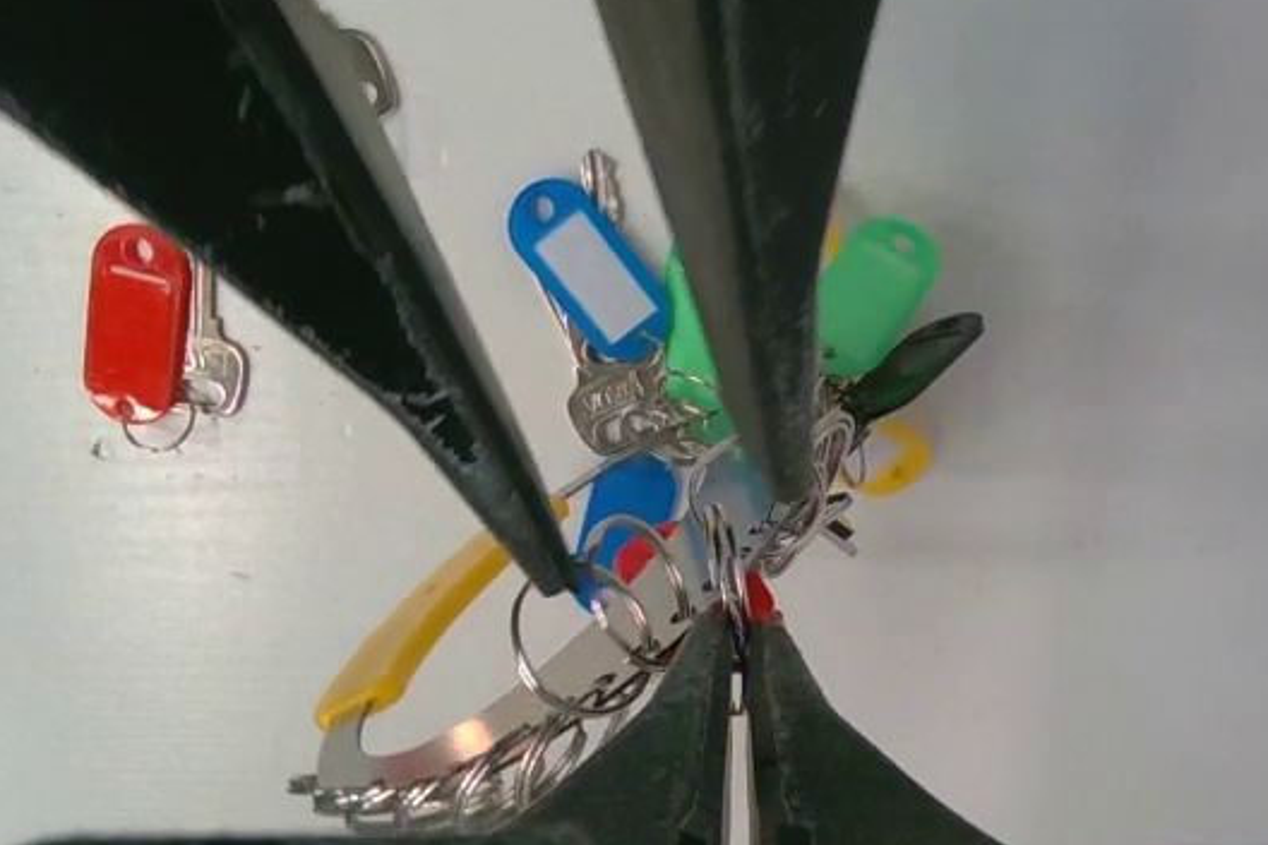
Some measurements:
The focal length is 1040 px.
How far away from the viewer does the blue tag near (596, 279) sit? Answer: 25.4 centimetres
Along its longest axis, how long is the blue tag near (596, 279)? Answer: 4.9 centimetres
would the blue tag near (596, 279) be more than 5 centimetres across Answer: no
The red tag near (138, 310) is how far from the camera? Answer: 24.8 centimetres
